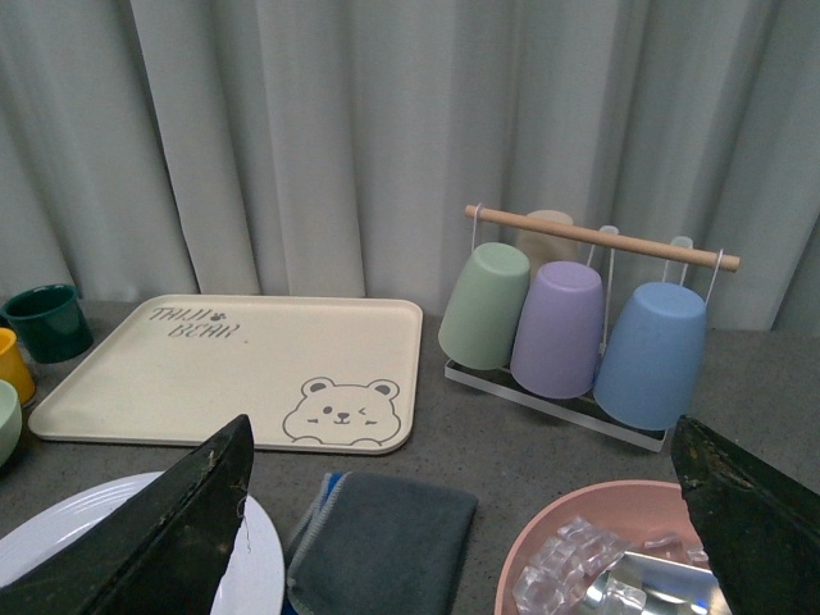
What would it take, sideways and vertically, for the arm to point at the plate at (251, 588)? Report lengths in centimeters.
Left 11.5 cm, then down 26.1 cm
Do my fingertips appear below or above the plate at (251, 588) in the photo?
Above
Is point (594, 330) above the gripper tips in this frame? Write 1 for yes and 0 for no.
1
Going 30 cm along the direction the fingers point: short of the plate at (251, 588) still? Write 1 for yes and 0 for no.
0
